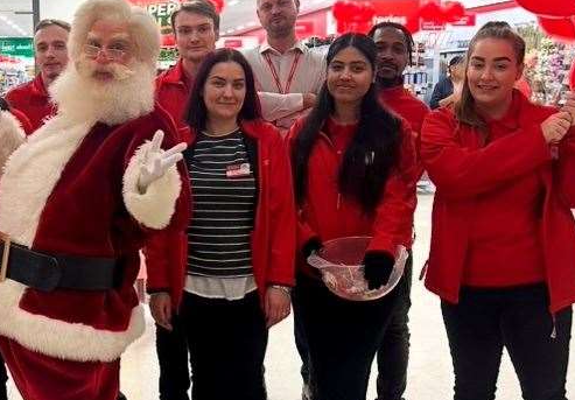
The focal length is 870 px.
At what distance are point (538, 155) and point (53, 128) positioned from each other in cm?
124

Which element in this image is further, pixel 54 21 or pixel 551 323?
pixel 54 21

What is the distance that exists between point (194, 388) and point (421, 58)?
11282mm

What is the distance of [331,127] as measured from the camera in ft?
8.61

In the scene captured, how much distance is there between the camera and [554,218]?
8.07ft

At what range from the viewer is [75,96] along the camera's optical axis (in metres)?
2.13

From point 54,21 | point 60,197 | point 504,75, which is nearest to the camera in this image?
point 60,197

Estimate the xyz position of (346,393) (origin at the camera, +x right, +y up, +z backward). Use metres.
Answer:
(0.17, -0.56, -2.56)

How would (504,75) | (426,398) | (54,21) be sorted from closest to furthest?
(504,75), (54,21), (426,398)

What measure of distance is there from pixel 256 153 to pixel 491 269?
0.72 m

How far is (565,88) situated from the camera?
2.72 meters

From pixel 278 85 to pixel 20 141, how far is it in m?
1.32

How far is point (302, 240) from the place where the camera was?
2.60 metres

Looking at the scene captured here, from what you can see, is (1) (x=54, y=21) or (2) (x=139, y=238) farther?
(1) (x=54, y=21)

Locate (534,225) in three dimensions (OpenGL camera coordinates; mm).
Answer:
(661, -71, -2476)

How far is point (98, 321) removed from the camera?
6.93 feet

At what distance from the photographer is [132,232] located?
2177 millimetres

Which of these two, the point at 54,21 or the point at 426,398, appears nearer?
the point at 54,21

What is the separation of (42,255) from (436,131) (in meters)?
1.15

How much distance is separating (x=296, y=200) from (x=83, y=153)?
0.77 m

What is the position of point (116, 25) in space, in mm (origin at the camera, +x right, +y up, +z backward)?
(-422, 431, -2128)

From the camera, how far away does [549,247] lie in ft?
7.96

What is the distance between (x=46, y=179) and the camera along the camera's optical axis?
2076 mm
